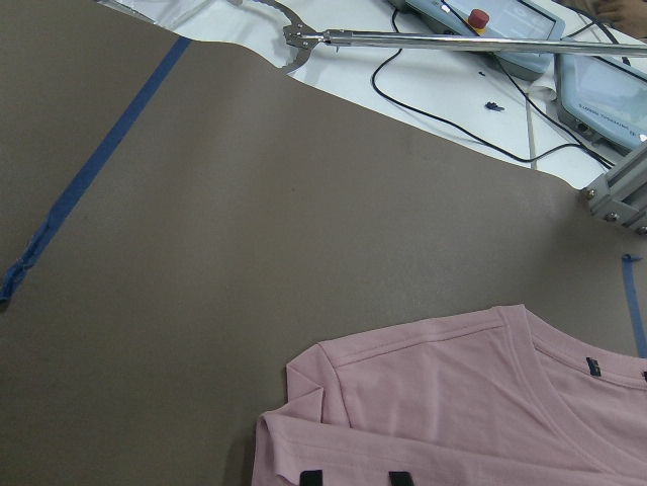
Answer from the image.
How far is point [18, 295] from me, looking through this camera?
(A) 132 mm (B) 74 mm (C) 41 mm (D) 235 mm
D
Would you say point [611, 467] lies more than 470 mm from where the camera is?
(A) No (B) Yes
A
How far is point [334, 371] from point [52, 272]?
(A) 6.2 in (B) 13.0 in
A
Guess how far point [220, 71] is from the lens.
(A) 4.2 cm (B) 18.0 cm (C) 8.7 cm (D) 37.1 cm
D
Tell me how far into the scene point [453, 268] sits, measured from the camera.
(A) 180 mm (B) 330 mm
B
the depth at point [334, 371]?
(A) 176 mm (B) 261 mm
B
